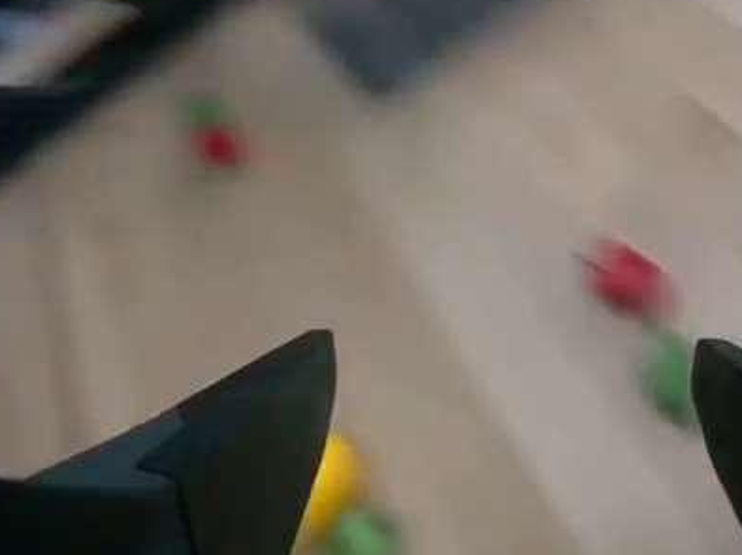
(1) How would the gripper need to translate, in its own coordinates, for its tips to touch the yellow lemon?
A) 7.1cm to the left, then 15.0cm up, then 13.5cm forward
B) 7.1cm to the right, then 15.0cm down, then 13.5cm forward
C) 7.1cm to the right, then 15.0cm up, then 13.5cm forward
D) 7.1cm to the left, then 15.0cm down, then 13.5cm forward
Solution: D) 7.1cm to the left, then 15.0cm down, then 13.5cm forward
